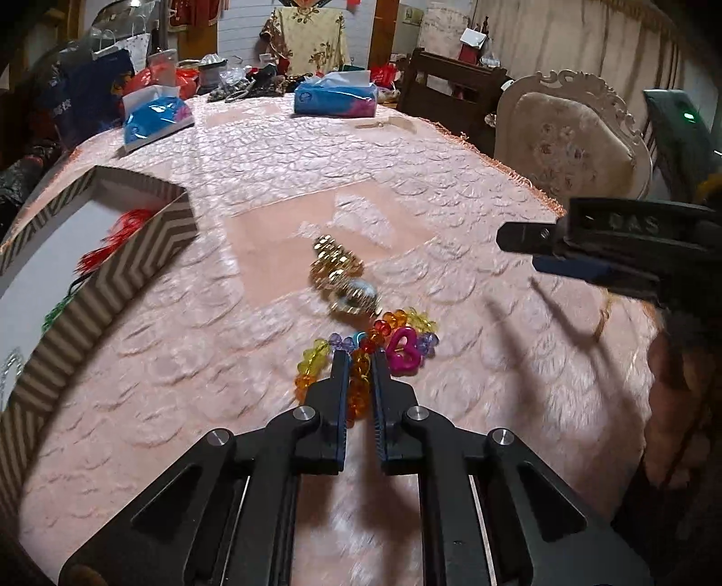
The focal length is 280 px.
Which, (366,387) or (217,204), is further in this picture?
(217,204)

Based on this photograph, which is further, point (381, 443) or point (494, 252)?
point (494, 252)

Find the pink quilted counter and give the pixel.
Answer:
(451, 189)

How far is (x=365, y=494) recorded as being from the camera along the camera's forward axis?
0.092 m

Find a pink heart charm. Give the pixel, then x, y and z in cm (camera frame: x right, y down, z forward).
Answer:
[404,352], at (2.3, 2.8, 13.1)

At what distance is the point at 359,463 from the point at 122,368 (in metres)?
0.134

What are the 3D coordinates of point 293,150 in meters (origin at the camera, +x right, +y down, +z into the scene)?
(-0.071, -0.163, 0.277)

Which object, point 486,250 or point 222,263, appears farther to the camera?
point 486,250

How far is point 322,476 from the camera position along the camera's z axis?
9.6cm

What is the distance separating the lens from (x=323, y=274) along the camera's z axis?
0.161 m

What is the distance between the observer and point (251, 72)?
0.501 metres

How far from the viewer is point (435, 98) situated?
0.737 meters

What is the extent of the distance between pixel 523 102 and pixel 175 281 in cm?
87.7

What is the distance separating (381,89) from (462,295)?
8.869ft

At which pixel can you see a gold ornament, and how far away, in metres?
[342,280], 0.154 metres

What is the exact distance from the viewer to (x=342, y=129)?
1.084 feet

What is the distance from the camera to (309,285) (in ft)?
0.516

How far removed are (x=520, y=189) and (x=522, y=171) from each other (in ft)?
1.672

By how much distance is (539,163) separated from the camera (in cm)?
58.1

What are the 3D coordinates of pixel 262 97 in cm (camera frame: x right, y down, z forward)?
(-21.4, -45.2, 49.0)

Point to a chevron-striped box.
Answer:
(149, 266)
